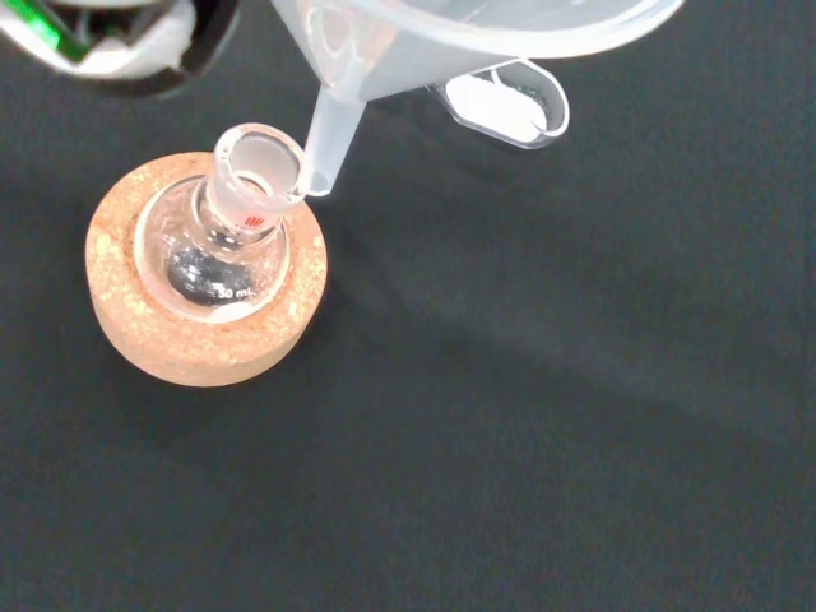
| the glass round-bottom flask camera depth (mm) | 239 |
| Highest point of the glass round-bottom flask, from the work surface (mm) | 93 |
